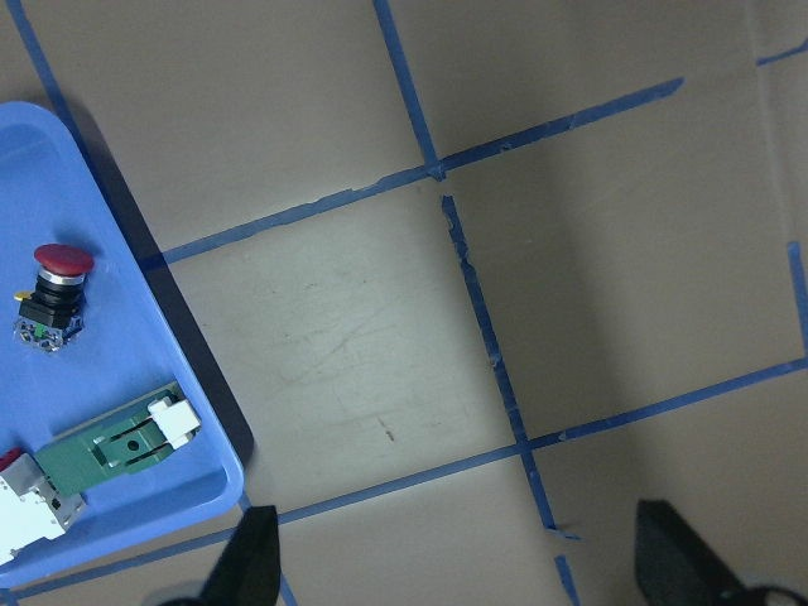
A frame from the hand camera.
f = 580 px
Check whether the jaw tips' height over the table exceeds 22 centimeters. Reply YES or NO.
YES
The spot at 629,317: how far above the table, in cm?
0.0 centimeters
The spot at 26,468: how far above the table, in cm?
1.8 centimeters
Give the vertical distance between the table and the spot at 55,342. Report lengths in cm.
1.8 centimeters
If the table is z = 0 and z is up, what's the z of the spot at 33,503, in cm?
3.1 centimeters
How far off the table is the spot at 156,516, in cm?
1.7 centimeters
